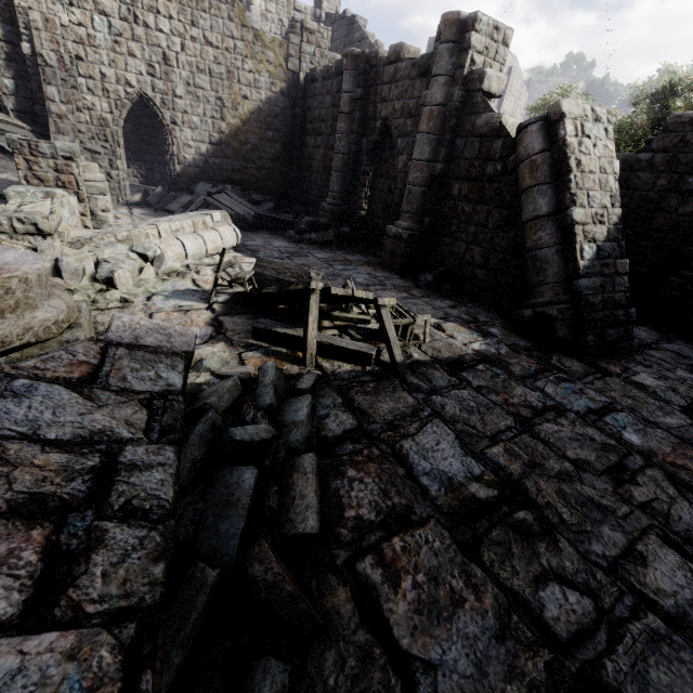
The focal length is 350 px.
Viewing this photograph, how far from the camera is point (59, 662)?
952mm

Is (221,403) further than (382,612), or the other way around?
(221,403)

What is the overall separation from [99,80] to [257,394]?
1550cm

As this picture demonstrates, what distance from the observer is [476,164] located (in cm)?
839

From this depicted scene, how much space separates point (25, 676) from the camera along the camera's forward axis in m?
0.91

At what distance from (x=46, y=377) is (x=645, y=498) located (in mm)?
4961

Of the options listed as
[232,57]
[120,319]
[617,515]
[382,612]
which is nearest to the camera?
[120,319]

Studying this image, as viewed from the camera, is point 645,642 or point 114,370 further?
point 645,642

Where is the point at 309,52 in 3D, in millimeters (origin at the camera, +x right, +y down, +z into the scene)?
(-1600, -12594, 14844)

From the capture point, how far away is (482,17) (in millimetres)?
7750

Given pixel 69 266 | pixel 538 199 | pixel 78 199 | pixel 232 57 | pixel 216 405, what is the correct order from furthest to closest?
pixel 232 57
pixel 78 199
pixel 538 199
pixel 69 266
pixel 216 405

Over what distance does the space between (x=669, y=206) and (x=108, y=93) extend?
18479mm

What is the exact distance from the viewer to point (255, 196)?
15.5 m

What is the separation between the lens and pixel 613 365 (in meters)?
6.24

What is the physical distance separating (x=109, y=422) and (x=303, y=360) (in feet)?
10.7

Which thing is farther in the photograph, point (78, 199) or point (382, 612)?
point (78, 199)

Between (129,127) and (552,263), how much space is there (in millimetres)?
24390

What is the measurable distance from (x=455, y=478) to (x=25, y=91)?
1757cm

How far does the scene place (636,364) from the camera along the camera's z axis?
643 centimetres

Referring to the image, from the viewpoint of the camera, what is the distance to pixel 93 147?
42.3ft

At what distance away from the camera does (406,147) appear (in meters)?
10.4

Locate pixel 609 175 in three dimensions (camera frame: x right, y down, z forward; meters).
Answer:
(5.11, -3.32, 6.75)

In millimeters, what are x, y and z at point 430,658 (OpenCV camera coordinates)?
(499, 1856, 2059)
